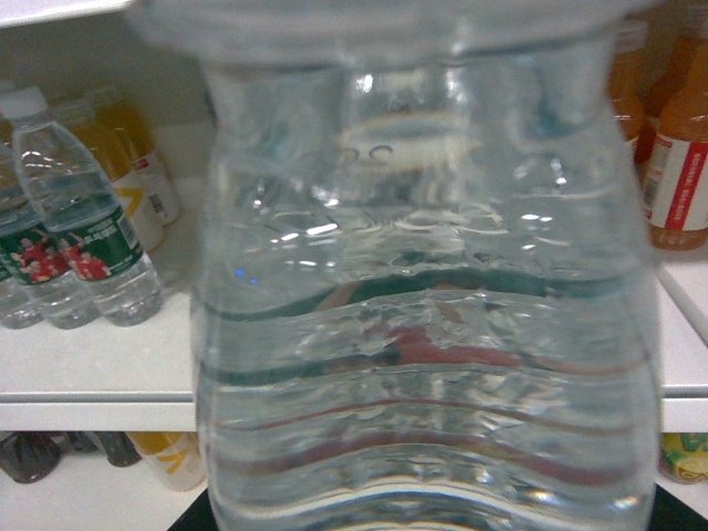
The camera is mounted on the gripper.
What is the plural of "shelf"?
The plural of "shelf" is "shelves".
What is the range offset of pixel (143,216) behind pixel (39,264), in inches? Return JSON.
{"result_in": 4.9}
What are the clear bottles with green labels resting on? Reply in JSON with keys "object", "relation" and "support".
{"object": "clear bottles with green labels", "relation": "on", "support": "white shelf"}
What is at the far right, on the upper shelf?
Orange-brown bottles with red and white labels
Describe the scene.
A large clear plastic container or bottle is held very close to the camera, filling the middle of the view. Behind it are white shelves holding drink bottles, with clear and yellow ones on the left and orange-brown ones on the right. More items are partly visible on the shelf below.
